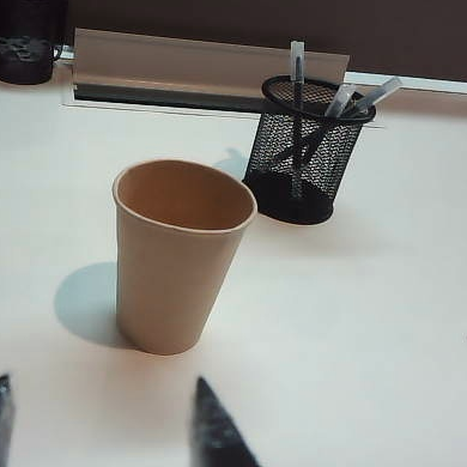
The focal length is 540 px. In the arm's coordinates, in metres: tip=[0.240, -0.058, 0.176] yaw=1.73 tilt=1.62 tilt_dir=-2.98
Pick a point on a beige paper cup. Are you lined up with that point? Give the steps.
Beige paper cup: pixel (181, 252)
Going straight down, the gripper lands: below the picture
Gap right in the picture ≈ 0.028 m
Gap up in the picture ≈ 0.154 m
Picture right, in the arm's axes = (cos(yaw), sin(yaw)) = (cos(1.73), sin(1.73)) = (-0.159, 0.987)
Picture up, in the arm's axes = (-sin(yaw), cos(yaw)) = (-0.987, -0.159)
Move = gap right * picture right + gap up * picture up = 0.028 * (-0.159, 0.987) + 0.154 * (-0.987, -0.159) = (-0.156, 0.003) m
Goal = tip + move = (0.240, -0.058) + (-0.156, 0.003) = (0.084, -0.055) m
Length of the move = sqrt((-0.156)^2 + 0.003^2) = 0.156 m
Lined up (within 0.02 m)? 0.156 >= 0.02, so no
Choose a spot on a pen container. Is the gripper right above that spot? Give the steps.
Pen container: pixel (307, 150)
Going straight down, the gripper lands: below the picture
Gap right in the picture ≈ 0.133 m
Gap up in the picture ≈ 0.324 m
Picture right, in the arm's axes = (cos(yaw), sin(yaw)) = (cos(1.73), sin(1.73)) = (-0.159, 0.987)
Picture up, in the arm's axes = (-sin(yaw), cos(yaw)) = (-0.987, -0.159)
Move = gap right * picture right + gap up * picture up = 0.133 * (-0.159, 0.987) + 0.324 * (-0.987, -0.159) = (-0.341, 0.080) m
Goal = tip + move = (0.240, -0.058) + (-0.341, 0.080) = (-0.101, 0.022) m
Length of the move = sqrt((-0.341)^2 + 0.080^2) = 0.350 m
Lined up (within 0.02 m)? 0.350 >= 0.02, so no
